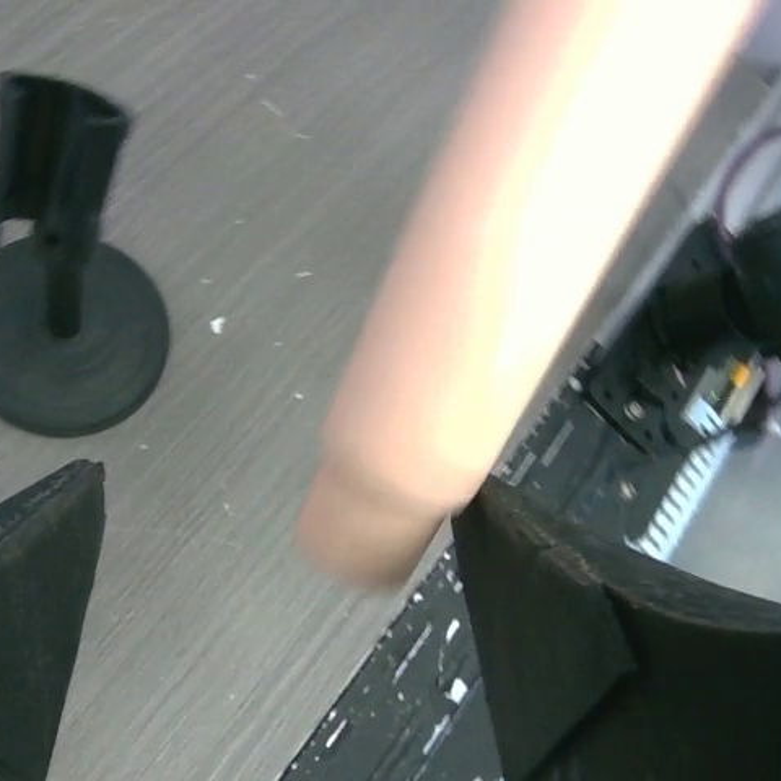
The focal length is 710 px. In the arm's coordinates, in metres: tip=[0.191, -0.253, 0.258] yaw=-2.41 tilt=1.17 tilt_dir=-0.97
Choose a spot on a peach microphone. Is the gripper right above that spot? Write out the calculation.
Peach microphone: pixel (601, 69)
Where the gripper would land: (276, 479)
Gap right in the picture ≈ 0.020 m
Gap up in the picture ≈ 0.042 m
Picture right, in the arm's axes = (cos(yaw), sin(yaw)) = (cos(-2.41), sin(-2.41)) = (-0.744, -0.668)
Picture up, in the arm's axes = (-sin(yaw), cos(yaw)) = (0.668, -0.744)
Move = gap right * picture right + gap up * picture up = 0.020 * (-0.744, -0.668) + 0.042 * (0.668, -0.744) = (0.013, -0.045) m
New position = tip + move = (0.191, -0.253) + (0.013, -0.045) = (0.204, -0.298) m
Length of the move = sqrt(0.013^2 + (-0.045)^2) = 0.047 m
Lined up (within 0.02 m)? 0.047 >= 0.02, so no
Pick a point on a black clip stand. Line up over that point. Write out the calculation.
Black clip stand: pixel (61, 313)
Where the gripper would land: (276, 479)
Gap right in the picture ≈ -0.054 m
Gap up in the picture ≈ 0.104 m
Picture right, in the arm's axes = (cos(yaw), sin(yaw)) = (cos(-2.41), sin(-2.41)) = (-0.744, -0.668)
Picture up, in the arm's axes = (-sin(yaw), cos(yaw)) = (0.668, -0.744)
Move = gap right * picture right + gap up * picture up = -0.054 * (-0.744, -0.668) + 0.104 * (0.668, -0.744) = (0.110, -0.041) m
New position = tip + move = (0.191, -0.253) + (0.110, -0.041) = (0.301, -0.294) m
Length of the move = sqrt(0.110^2 + (-0.041)^2) = 0.117 m
Lined up before the move (within 0.02 m)? 0.117 >= 0.02, so no
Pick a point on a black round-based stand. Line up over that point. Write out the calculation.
Black round-based stand: pixel (61, 386)
Where the gripper would land: (276, 479)
Gap right in the picture ≈ -0.052 m
Gap up in the picture ≈ 0.079 m
Picture right, in the arm's axes = (cos(yaw), sin(yaw)) = (cos(-2.41), sin(-2.41)) = (-0.744, -0.668)
Picture up, in the arm's axes = (-sin(yaw), cos(yaw)) = (0.668, -0.744)
Move = gap right * picture right + gap up * picture up = -0.052 * (-0.744, -0.668) + 0.079 * (0.668, -0.744) = (0.091, -0.024) m
New position = tip + move = (0.191, -0.253) + (0.091, -0.024) = (0.282, -0.277) m
Length of the move = sqrt(0.091^2 + (-0.024)^2) = 0.094 m
Lined up before the move (within 0.02 m)? 0.094 >= 0.02, so no
